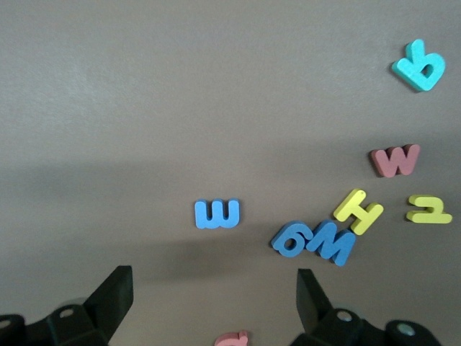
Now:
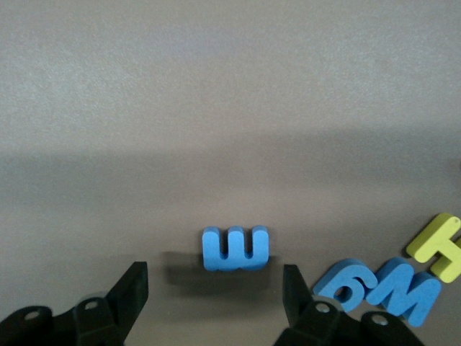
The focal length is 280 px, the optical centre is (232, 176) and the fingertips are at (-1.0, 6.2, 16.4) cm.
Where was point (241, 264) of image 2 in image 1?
[221, 224]
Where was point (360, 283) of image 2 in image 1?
[301, 236]
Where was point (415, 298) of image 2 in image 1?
[339, 246]
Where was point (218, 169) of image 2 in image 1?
[205, 160]
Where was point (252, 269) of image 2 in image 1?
[228, 227]
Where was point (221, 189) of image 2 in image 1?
[207, 173]
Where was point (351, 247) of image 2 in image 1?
[296, 212]
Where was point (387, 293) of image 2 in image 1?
[320, 242]
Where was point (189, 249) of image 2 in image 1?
[185, 214]
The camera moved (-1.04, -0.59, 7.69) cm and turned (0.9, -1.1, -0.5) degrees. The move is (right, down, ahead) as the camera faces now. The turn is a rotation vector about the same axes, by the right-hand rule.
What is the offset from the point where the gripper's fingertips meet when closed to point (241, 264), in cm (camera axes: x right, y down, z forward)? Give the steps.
In image 1: (221, 224)
Lens distortion: small
With the camera's turn undone = (221, 224) rotated by (-0.9, 1.1, 0.5) degrees = (226, 228)
Shift in y = 228 − 264 = -36 px
Pixels from centre = 228 − 176 = 52 px
Depth = (focal length × move down − pixels from centre × move ahead) ÷ shift = (280 × (-0.59) − 52 × 7.69) ÷ (-36) = (-165.2 − 399.88) ÷ (-36) = -565.08 ÷ (-36) = 15.7 cm
Right of the camera = (x − centre x) × depth ÷ focal length = (241 − 232) × 15.7 ÷ 280 = 0.5 cm
Down from the camera = (y − centre y) × depth ÷ focal length = (264 − 176) × 15.7 ÷ 280 = 4.9 cm
Offset = (right, down, depth) − fingertips = (0.5, 4.9, 15.7) − (-1.0, 6.2, 16.4) = (1.5, -1.3, -0.7) cm
If I closed now, would that point be between the fingertips? maybe
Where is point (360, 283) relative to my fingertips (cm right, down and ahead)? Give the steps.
In image 1: (301, 236)
Lens distortion: small
With the camera's turn undone = (301, 236) rotated by (-0.9, 1.1, 0.5) degrees = (306, 242)
Shift in x = 306 − 360 = -54 px
Pixels from centre = 306 − 232 = 74 px
Depth = (focal length × move right − pixels from centre × move ahead) ÷ shift = (280 × (-1.04) − 74 × 7.69) ÷ (-54) = (-291.2 − 569.06) ÷ (-54) = -860.26 ÷ (-54) = 15.9 cm
Right of the camera = (x − centre x) × depth ÷ focal length = (360 − 232) × 15.9 ÷ 280 = 7.3 cm
Down from the camera = (y − centre y) × depth ÷ focal length = (283 − 176) × 15.9 ÷ 280 = 6.1 cm
Offset = (right, down, depth) − fingertips = (7.3, 6.1, 15.9) − (-1.0, 6.2, 16.4) = (8.3, -0.1, -0.5) cm
If I closed now, would that point be between the fingertips? no
